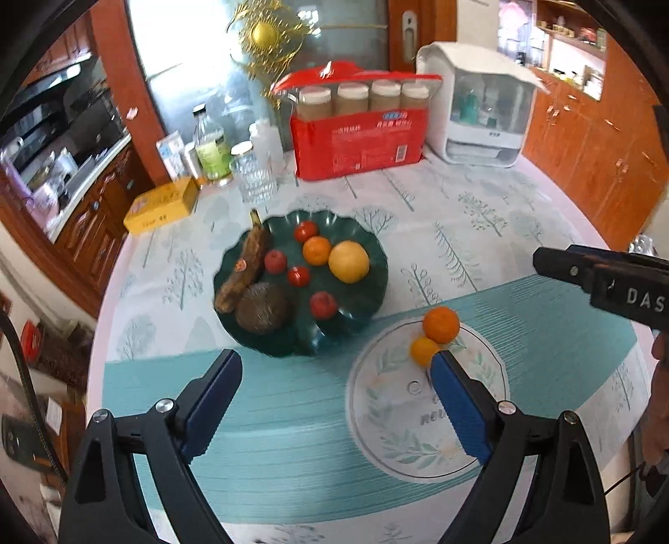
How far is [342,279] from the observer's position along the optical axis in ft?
1.06

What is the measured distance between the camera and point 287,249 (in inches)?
15.14

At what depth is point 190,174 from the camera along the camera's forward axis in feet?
1.66

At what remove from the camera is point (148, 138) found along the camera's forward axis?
1.457ft

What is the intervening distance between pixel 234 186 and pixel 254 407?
46.6cm

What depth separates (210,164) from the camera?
48.2cm

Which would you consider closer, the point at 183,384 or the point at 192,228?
the point at 183,384

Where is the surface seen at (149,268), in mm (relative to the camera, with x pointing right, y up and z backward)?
(-357, 30, -406)

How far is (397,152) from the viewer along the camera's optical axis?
1.566 ft

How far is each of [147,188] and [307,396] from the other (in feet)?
6.65

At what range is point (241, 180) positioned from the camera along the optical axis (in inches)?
16.94

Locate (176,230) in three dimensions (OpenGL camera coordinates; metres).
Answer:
(-0.326, 0.110, -0.458)

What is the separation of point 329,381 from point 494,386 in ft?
0.66

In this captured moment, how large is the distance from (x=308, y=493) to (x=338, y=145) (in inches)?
20.67

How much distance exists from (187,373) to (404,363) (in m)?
0.28

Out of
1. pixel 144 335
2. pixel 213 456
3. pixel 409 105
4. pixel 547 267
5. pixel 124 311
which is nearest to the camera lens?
pixel 547 267

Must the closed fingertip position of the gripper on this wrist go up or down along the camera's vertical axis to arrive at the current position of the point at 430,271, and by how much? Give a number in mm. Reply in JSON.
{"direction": "up", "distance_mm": 52}

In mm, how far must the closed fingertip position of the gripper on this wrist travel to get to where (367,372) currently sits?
169

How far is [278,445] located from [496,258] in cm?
40.7

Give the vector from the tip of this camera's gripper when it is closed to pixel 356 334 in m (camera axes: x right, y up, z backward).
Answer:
(0.028, -0.027, -0.179)

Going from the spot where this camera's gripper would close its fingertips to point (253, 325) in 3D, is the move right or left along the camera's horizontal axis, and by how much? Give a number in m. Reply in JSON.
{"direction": "left", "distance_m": 0.089}

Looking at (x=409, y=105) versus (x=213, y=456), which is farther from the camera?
(x=409, y=105)

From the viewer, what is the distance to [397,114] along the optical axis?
394 mm

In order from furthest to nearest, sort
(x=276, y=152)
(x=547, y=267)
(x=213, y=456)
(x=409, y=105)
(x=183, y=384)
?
(x=276, y=152)
(x=409, y=105)
(x=183, y=384)
(x=213, y=456)
(x=547, y=267)

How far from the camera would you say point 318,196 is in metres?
0.47

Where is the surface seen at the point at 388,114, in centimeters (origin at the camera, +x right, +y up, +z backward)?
(10.2, 31.0, -39.2)

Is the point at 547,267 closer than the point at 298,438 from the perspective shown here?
Yes
